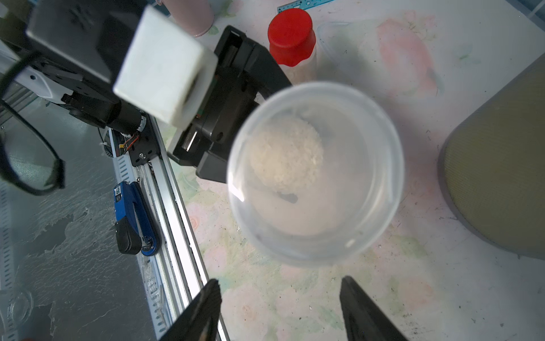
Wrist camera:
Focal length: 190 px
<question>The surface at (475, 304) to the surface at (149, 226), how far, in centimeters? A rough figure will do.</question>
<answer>The surface at (475, 304) and the surface at (149, 226) are 57 centimeters apart.</answer>
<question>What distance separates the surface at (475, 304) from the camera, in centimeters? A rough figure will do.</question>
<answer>From where the picture was taken, the surface at (475, 304) is about 27 centimeters away.</answer>
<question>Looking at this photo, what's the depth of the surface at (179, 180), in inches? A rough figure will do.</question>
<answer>From the viewpoint of this photo, the surface at (179, 180) is 16 inches away.</answer>
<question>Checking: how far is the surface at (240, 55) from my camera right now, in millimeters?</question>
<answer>The camera is separated from the surface at (240, 55) by 132 millimeters.</answer>
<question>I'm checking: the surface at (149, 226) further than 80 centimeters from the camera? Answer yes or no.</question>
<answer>no</answer>
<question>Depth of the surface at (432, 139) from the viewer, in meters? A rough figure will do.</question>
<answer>From the viewpoint of this photo, the surface at (432, 139) is 0.33 meters away.</answer>
